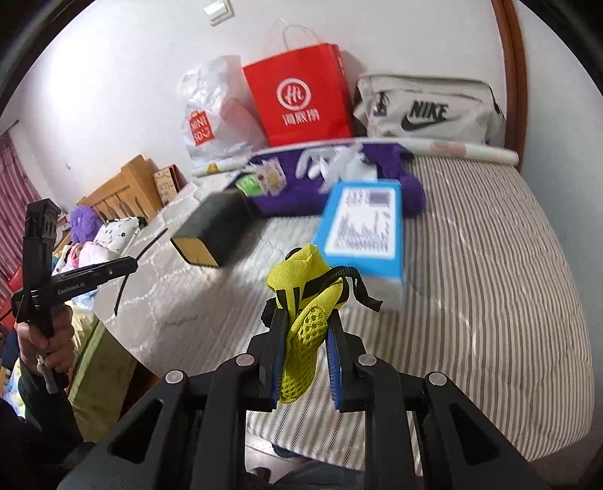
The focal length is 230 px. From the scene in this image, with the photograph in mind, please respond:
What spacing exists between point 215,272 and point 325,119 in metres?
0.442

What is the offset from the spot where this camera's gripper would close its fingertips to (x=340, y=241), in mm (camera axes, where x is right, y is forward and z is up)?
(32, 88, 51)

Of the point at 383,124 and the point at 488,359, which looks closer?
the point at 488,359

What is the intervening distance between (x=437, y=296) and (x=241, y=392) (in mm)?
221

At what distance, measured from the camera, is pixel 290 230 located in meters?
0.349

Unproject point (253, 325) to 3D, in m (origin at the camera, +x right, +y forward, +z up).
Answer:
(-0.059, 0.248, -0.076)

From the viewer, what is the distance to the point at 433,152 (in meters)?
0.402

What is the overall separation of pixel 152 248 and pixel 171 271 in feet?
0.471

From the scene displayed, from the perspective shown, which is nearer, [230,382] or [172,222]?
[230,382]

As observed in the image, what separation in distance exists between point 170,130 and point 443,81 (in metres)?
0.963

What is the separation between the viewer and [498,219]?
258 millimetres

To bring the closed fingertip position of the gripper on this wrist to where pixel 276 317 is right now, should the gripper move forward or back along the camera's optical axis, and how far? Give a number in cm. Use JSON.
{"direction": "back", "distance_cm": 2.3}

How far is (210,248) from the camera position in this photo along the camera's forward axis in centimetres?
30.1

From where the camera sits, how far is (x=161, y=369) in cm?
22.8

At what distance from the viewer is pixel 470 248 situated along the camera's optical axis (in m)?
0.244

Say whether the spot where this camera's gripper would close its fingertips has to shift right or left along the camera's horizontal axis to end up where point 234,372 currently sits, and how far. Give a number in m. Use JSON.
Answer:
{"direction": "left", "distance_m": 0.025}

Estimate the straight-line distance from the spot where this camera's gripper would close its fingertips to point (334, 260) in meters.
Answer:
0.086

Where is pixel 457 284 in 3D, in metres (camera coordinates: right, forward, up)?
(0.168, 0.217, -0.030)

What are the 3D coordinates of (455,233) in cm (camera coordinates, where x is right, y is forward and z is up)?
(20.1, 26.5, 3.2)

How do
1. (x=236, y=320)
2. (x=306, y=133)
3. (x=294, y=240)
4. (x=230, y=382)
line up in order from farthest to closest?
(x=306, y=133)
(x=294, y=240)
(x=236, y=320)
(x=230, y=382)

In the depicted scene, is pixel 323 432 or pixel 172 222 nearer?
pixel 323 432

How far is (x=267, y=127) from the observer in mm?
558

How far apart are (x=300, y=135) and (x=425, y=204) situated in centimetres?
40.0

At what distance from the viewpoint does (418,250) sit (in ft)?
0.861

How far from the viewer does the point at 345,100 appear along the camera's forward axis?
471mm

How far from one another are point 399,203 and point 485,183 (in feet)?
0.848

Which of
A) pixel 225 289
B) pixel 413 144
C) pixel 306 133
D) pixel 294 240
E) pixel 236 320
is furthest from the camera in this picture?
pixel 306 133
